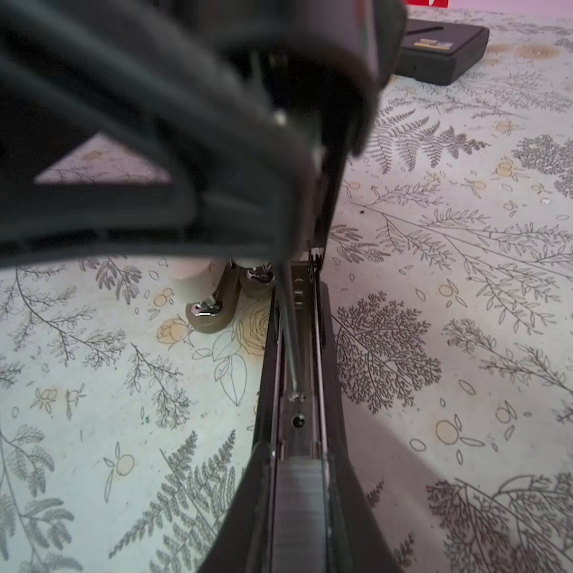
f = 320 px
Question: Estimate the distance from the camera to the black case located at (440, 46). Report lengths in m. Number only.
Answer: 0.325

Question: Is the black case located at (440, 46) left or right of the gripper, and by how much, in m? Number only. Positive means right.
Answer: 0.147

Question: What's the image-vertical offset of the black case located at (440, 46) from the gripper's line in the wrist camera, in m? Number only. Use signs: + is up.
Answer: 0.137

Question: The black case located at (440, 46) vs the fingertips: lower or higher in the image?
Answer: higher

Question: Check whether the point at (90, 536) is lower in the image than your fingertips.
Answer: yes

